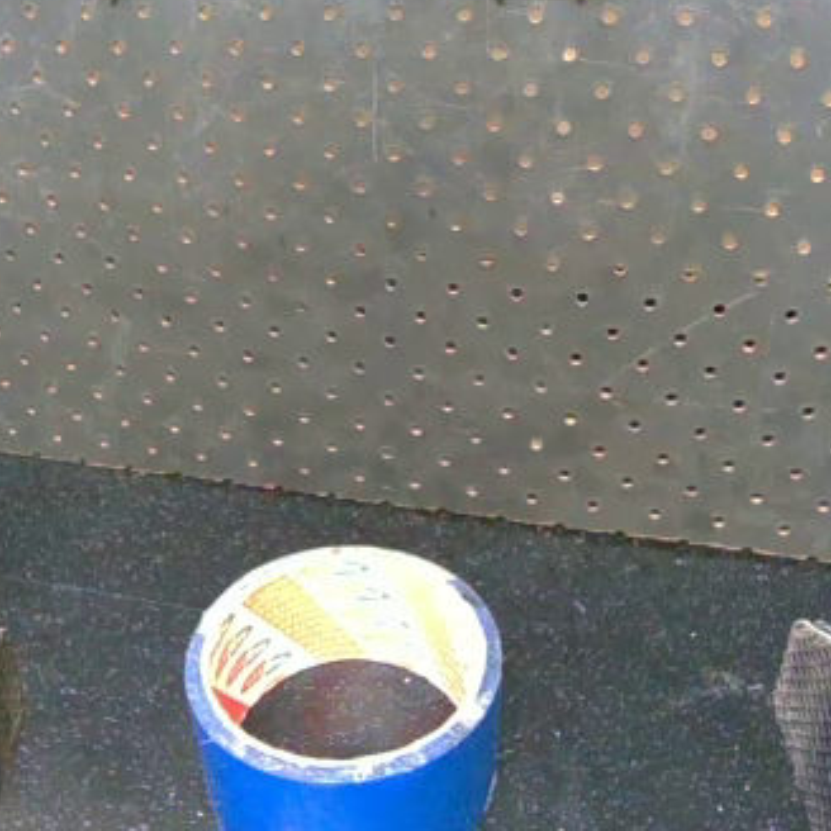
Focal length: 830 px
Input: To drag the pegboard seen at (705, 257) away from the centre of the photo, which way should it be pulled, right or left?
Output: Right
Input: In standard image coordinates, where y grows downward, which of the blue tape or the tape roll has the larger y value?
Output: The blue tape
